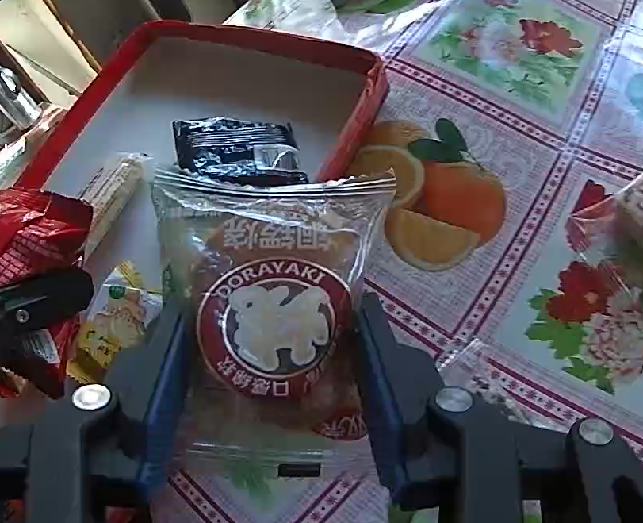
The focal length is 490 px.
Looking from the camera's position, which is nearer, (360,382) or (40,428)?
(40,428)

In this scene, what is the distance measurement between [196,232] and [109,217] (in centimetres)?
16.7

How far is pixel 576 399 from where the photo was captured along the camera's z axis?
17.3cm

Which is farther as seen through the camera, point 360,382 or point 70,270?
point 70,270

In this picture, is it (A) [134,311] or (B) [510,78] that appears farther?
(B) [510,78]

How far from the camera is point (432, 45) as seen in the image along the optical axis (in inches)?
10.66

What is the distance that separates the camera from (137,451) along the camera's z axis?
0.234ft

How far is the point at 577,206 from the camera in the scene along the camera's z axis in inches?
8.41

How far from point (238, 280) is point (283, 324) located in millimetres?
15

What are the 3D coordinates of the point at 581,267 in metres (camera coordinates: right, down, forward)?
(0.118, 0.006, 0.200)

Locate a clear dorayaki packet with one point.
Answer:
(275, 305)

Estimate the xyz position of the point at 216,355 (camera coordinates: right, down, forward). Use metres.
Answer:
(-0.022, 0.021, 0.104)

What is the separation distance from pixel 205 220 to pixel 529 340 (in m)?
0.147

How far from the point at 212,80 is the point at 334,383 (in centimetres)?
24.4

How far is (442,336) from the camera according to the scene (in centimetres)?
20.7

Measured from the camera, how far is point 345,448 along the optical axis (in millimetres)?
114

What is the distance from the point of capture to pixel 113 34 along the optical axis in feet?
6.156

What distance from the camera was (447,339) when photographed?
206 millimetres
